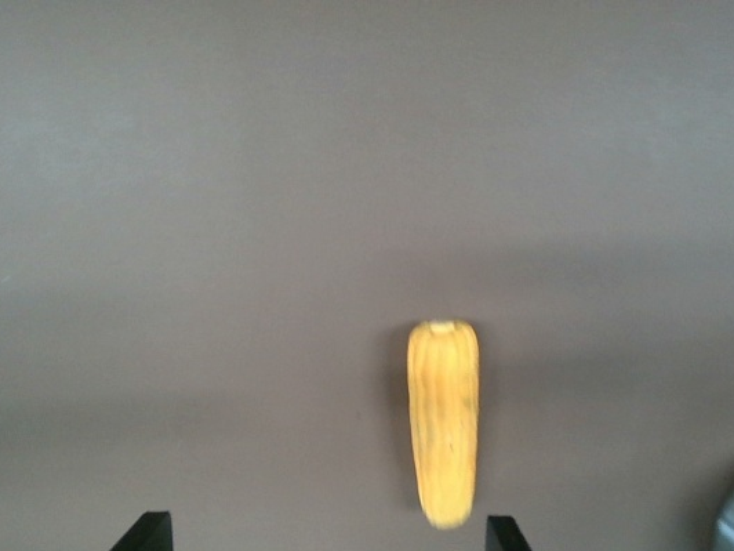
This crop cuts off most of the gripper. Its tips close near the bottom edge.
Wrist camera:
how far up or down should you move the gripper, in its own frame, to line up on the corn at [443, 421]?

down 2.4 cm

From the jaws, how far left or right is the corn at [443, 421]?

right 6.3 cm

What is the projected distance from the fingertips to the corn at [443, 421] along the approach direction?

around 19.9 cm

